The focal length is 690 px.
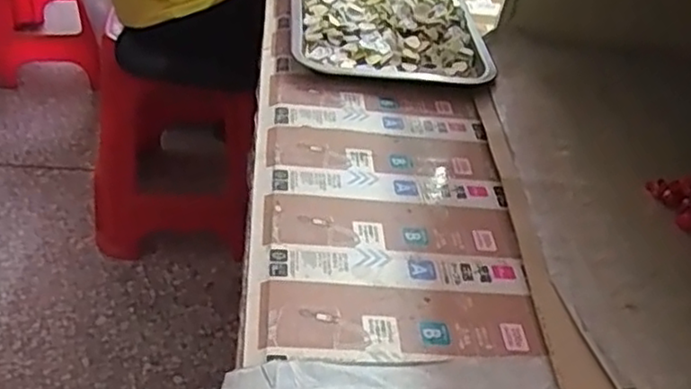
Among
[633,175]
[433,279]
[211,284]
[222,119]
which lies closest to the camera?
[433,279]

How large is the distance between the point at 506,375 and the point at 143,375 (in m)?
0.934

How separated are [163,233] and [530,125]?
96.5 centimetres

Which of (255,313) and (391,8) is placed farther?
(391,8)

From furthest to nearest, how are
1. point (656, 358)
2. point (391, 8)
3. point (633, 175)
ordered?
point (391, 8)
point (633, 175)
point (656, 358)

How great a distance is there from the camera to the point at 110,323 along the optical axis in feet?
4.309

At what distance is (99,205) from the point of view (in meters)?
1.439

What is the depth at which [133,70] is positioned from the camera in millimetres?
1281

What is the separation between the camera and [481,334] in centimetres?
47.0

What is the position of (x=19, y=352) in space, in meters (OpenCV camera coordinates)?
(-0.601, 0.292, 1.242)

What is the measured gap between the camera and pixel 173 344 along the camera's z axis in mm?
1276

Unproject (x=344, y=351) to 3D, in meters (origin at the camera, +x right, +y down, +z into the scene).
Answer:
(-0.001, 0.101, 0.442)

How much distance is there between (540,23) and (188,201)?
84.9cm

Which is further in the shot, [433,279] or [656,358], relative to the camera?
[433,279]

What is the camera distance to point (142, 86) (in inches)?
51.16

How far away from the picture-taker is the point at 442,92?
693 mm

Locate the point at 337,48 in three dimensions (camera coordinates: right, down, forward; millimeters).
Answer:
(-9, -149, 709)

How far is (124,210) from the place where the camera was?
1.425 metres

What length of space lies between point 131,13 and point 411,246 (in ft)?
2.835

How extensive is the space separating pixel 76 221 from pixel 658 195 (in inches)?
50.40

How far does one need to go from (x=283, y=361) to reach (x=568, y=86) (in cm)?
43.3

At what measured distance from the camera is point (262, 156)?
0.592m

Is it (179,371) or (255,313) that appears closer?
(255,313)
